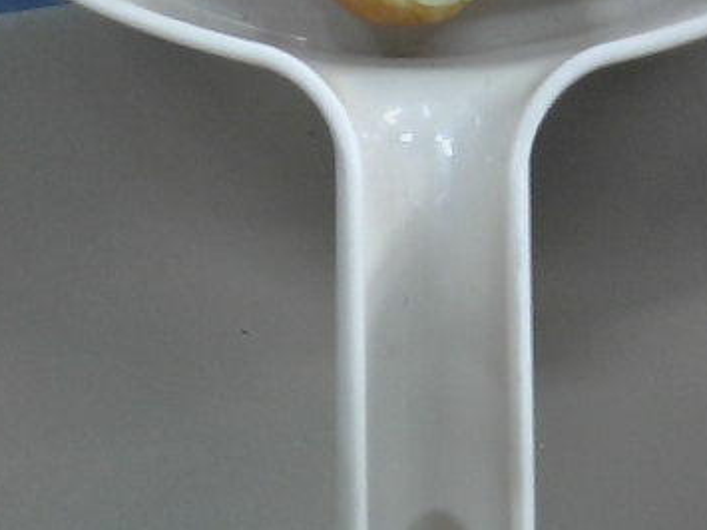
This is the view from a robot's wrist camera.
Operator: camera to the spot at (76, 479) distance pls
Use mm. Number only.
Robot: 214
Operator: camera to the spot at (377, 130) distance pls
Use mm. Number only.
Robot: 165
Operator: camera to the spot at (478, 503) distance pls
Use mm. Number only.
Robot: 149
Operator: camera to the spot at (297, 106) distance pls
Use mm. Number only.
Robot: 209
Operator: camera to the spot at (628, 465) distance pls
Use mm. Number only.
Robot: 211
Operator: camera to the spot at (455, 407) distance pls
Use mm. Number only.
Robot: 153
